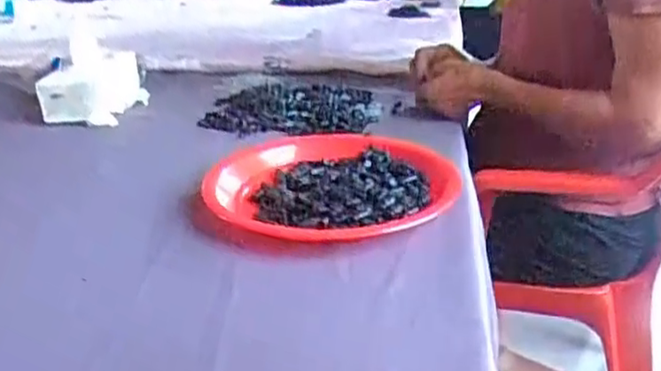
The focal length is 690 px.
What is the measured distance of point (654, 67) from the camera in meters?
0.839

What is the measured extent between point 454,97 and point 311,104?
0.205 meters

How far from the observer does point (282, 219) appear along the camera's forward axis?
0.679 m

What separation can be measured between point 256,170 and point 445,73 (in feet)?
1.124

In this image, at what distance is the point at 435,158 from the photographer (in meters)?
0.779

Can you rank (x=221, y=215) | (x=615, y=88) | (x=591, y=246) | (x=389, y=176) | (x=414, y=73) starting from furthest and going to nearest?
(x=414, y=73)
(x=591, y=246)
(x=615, y=88)
(x=389, y=176)
(x=221, y=215)

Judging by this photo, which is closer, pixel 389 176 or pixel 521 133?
pixel 389 176

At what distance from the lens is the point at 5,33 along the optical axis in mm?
1910

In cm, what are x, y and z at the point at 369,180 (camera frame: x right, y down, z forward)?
(4.1, -0.6, 72.9)

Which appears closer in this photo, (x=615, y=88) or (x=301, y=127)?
(x=615, y=88)

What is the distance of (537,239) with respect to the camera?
919 millimetres

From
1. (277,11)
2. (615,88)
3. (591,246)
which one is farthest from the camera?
(277,11)

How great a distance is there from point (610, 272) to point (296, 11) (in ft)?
4.805

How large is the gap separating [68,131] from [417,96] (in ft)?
1.700

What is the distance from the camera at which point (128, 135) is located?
1017mm

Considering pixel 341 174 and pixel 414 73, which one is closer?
pixel 341 174

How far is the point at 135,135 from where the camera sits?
1.016 metres

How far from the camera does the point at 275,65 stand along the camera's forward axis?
1.302m

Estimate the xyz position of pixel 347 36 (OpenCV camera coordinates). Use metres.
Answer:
(0.050, -0.431, 2.006)

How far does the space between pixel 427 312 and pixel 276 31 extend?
74.87 inches

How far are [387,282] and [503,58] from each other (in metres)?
0.564

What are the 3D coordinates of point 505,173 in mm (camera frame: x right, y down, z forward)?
(212, -15, 838)

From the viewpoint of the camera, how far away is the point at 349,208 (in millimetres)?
683
